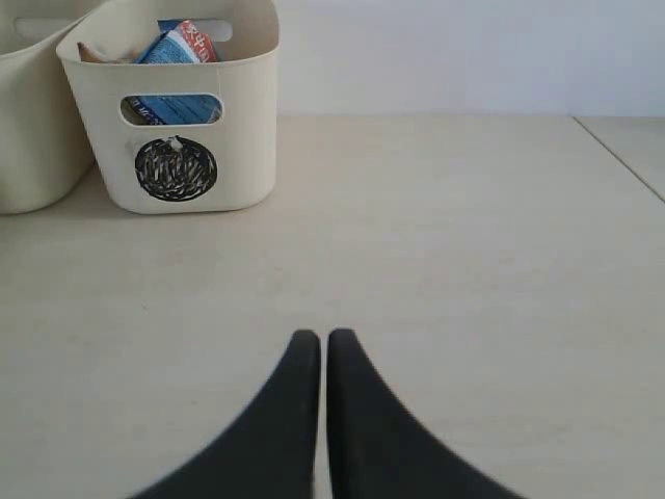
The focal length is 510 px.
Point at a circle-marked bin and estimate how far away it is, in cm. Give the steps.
Position in the image: (230, 153)
Edge pixels: (79, 107), (275, 107)
Apparent span = 275 - 79 = 196 px
Actual span: about 15.6 cm
Depth = focal length * actual span / apparent span = 510 * 15.6 / 196 = 40.6 cm
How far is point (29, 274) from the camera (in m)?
0.403
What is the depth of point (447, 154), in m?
0.584
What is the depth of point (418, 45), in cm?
61.0
